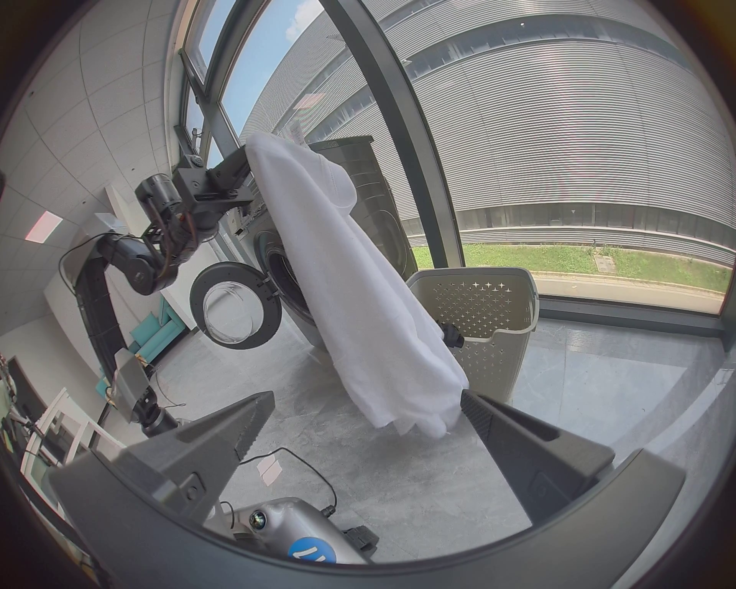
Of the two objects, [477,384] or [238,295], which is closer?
[477,384]

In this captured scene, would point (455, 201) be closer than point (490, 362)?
No

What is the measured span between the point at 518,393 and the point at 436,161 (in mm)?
819

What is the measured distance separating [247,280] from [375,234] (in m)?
0.615

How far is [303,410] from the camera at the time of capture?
783 millimetres

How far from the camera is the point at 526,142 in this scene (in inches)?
16.08

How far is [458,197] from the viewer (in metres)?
0.671

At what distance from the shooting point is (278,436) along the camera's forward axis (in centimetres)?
70.4

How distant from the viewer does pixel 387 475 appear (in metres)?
0.462

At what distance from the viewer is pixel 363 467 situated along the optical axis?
19.93 inches

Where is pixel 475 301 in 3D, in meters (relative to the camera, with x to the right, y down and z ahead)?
(0.341, 0.027, 0.586)

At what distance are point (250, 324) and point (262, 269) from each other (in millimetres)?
277

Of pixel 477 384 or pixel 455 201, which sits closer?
pixel 477 384

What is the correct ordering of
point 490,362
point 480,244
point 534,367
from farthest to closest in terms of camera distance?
point 480,244, point 534,367, point 490,362

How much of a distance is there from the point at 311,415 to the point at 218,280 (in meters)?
0.725

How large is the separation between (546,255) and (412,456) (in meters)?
0.814

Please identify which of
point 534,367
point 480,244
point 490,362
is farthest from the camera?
point 480,244

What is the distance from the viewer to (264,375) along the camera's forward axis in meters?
1.101

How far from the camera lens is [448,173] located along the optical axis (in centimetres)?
63.7

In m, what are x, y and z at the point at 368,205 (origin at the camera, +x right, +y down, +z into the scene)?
(0.000, -0.265, 0.576)

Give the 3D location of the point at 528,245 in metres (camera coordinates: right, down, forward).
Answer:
(0.590, -0.174, 0.603)

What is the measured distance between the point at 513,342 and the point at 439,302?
35.5 centimetres

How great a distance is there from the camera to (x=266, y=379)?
1.061 meters
